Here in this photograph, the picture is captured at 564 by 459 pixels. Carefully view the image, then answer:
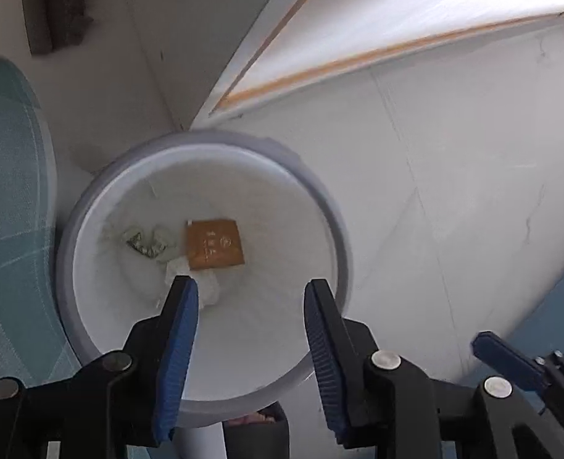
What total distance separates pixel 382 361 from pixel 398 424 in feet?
0.061

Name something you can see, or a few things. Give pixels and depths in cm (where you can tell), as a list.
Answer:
- brown square packet (215, 246): 40.3 cm
- round white bin (76, 233): 20.4 cm
- white tissue (184, 270)
- crumpled greenish wrapper (144, 243): 39.8 cm

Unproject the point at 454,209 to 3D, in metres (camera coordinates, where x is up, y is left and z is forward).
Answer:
(0.029, -0.287, 0.587)

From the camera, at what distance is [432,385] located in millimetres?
69

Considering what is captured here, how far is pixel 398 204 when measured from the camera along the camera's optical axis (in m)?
0.545

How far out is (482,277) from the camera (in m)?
0.626

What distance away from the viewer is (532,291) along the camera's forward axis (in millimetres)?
697

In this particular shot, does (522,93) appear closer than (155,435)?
No

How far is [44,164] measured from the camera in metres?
0.187

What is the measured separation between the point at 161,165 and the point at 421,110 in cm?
46.8

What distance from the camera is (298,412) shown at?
0.517 meters

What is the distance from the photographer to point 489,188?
2.027ft

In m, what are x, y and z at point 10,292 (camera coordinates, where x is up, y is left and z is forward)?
(-0.033, 0.127, 0.145)

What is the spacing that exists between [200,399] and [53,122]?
1.129 feet

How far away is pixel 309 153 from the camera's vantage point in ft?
1.600

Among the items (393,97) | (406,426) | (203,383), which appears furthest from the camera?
(393,97)

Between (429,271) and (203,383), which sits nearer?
(203,383)

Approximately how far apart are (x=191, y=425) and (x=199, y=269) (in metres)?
0.191
